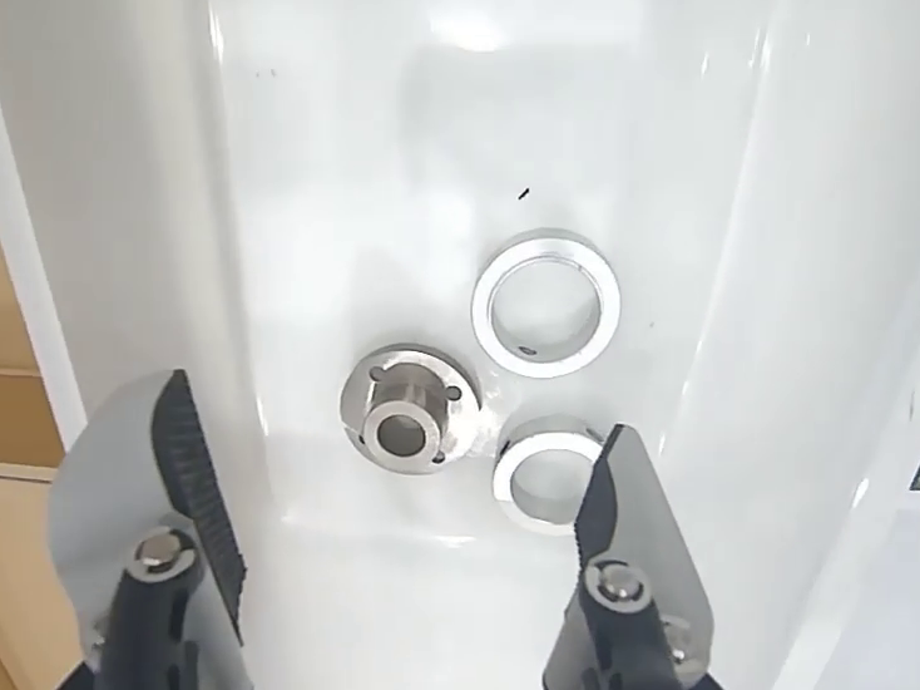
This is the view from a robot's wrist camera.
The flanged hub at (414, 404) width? 5.6 centimetres
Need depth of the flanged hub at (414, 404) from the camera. 21.8 centimetres
